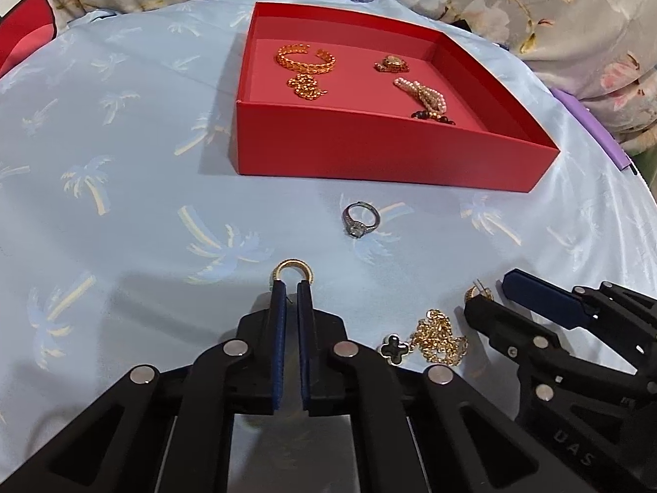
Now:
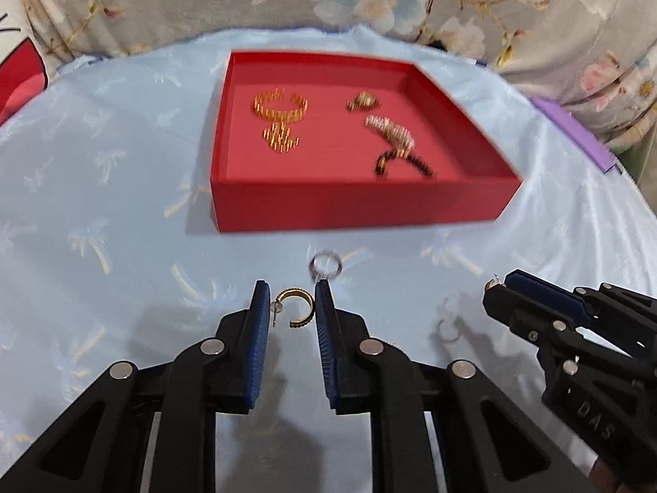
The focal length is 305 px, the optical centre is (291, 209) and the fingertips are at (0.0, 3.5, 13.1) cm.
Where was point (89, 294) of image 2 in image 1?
[79, 238]
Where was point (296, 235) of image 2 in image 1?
[326, 182]
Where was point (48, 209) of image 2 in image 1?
[45, 149]
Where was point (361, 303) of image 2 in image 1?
[402, 262]
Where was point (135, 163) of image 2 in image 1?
[146, 105]
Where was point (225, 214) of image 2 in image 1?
[247, 149]
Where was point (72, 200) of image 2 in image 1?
[72, 140]
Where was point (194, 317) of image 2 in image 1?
[203, 267]
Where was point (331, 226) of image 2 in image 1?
[363, 177]
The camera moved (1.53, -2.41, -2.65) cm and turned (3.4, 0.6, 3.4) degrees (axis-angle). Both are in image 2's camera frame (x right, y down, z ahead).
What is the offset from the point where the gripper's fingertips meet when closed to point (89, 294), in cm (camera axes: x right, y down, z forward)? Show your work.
In image 1: (79, 238)
Lens distortion: too large to triangulate
Depth by eye ≈ 15.8 cm
Right of the camera ≈ -12.8 cm
Down from the camera ≈ 5.4 cm
Offset = (right, down, depth) - fingertips = (-12.8, 5.4, 15.8) - (0.0, 3.5, 13.1) = (-12.8, 1.9, 2.7) cm
Would the fingertips close on that exact spot? no
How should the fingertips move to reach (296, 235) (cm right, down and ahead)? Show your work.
In image 1: (326, 182)
Lens distortion: small
Corrected for the turn = (326, 182) rotated by (-3.4, -0.6, -3.4) degrees = (322, 198)
Disparity in y = 198 - 235 = -37 px
Pixels from centre = 198 - 209 = -11 px
Depth = (focal length × move down - pixels from centre × move ahead) / disparity = (305 × (-2.41) - (-11) × (-2.65)) / (-37) = (-735.05 - 29.15) / (-37) = -764.2 / (-37) = 20.7 cm
Right of the camera = (x - centre x) × depth / focal length = (296 - 291) × 20.7 / 305 = 0.3 cm
Down from the camera = (y - centre y) × depth / focal length = (235 - 209) × 20.7 / 305 = 1.8 cm
Offset = (right, down, depth) - fingertips = (0.3, 1.8, 20.7) - (0.0, 3.5, 13.1) = (0.3, -1.7, 7.6) cm
Would the fingertips close on that exact spot? no
